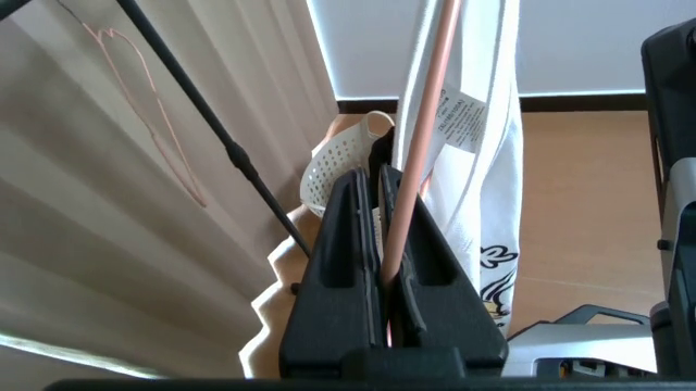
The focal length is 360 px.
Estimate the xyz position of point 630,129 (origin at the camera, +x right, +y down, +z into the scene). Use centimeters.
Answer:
(116.9, -27.2, 143.4)

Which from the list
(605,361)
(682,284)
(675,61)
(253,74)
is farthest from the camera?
(253,74)

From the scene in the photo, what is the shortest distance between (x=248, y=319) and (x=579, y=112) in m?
1.64

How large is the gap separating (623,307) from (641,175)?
537 millimetres

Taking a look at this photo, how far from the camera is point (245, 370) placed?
4.164 feet

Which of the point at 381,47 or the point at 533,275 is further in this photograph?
the point at 381,47

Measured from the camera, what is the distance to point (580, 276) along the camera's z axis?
116.3 centimetres

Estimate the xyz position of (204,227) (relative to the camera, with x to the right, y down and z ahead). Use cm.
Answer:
(-40.5, 9.1, 102.8)

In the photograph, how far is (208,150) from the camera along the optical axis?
3.325 feet

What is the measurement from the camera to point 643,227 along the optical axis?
3.926 ft

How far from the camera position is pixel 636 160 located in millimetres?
1346

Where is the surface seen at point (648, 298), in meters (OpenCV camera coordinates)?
(0.933, 0.313, 1.076)

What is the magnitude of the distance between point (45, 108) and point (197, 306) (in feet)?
2.18

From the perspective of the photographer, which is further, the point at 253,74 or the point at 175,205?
the point at 253,74

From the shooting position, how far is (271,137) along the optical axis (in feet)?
4.31

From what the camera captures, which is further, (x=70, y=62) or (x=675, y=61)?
(x=70, y=62)

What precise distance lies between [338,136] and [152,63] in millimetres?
729

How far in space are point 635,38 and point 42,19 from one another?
173.0 cm

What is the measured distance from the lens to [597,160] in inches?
54.85

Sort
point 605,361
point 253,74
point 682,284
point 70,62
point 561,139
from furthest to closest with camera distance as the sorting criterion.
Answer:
point 561,139
point 253,74
point 605,361
point 70,62
point 682,284

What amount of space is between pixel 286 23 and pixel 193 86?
2.924ft

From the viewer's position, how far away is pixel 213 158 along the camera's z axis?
3.417 ft

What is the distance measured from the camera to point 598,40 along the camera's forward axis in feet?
4.33
